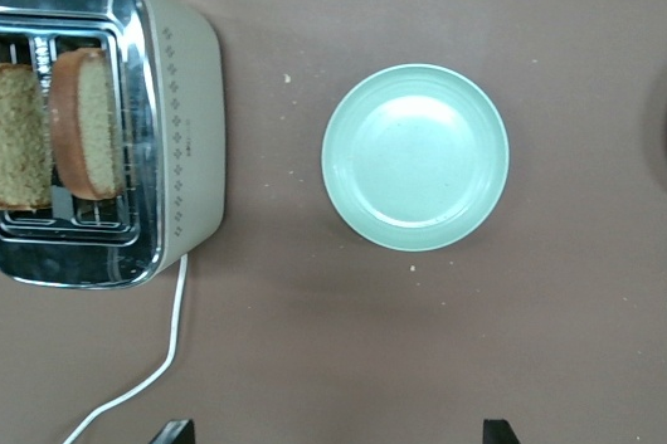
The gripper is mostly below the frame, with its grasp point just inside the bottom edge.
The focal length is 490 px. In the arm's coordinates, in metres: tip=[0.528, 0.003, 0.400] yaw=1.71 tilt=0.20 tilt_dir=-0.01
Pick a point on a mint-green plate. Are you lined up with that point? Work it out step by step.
Mint-green plate: at (415, 152)
Spot straight below the gripper: (371, 200)
Gap right in the image ≈ 0.050 m
Gap up in the image ≈ 0.052 m
Image right, in the arm's axes = (cos(yaw), sin(yaw)) = (cos(1.71), sin(1.71)) = (-0.139, 0.990)
Image up, in the arm's axes = (-sin(yaw), cos(yaw)) = (-0.990, -0.139)
Move = gap right * image right + gap up * image up = 0.050 * (-0.139, 0.990) + 0.052 * (-0.990, -0.139) = (-0.058, 0.042) m
New position = tip + move = (0.528, 0.003) + (-0.058, 0.042) = (0.470, 0.045) m
Length of the move = sqrt((-0.058)^2 + 0.042^2) = 0.072 m
Lined up (within 0.02 m)? 0.072 >= 0.02, so no
